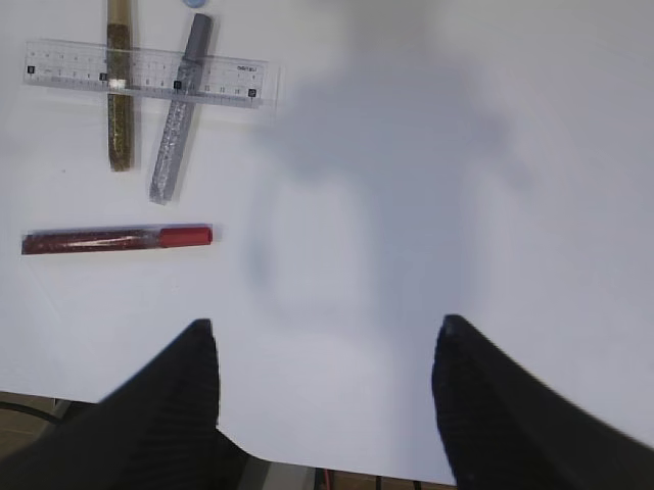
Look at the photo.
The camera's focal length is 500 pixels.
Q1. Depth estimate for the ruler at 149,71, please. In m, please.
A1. 0.344 metres.

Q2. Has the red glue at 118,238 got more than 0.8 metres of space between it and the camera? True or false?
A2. False.

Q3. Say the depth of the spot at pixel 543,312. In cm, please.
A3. 34.8 centimetres.

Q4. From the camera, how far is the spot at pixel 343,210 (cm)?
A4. 35.0 centimetres.

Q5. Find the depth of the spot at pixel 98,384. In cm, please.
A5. 35.8 centimetres.

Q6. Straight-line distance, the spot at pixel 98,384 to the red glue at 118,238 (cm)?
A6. 10.7 centimetres.

